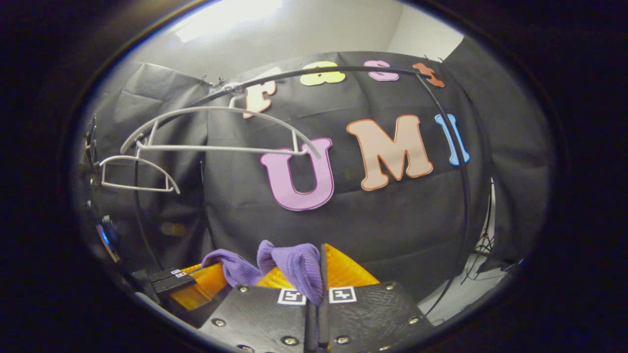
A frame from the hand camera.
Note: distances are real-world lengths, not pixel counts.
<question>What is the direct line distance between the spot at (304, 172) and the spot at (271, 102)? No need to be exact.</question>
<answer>about 45 cm</answer>
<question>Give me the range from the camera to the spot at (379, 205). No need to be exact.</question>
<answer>about 54 cm</answer>
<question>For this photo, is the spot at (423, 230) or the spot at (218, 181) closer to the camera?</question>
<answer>the spot at (423, 230)</answer>
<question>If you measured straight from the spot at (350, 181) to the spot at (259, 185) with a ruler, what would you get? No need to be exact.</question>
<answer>about 35 cm</answer>
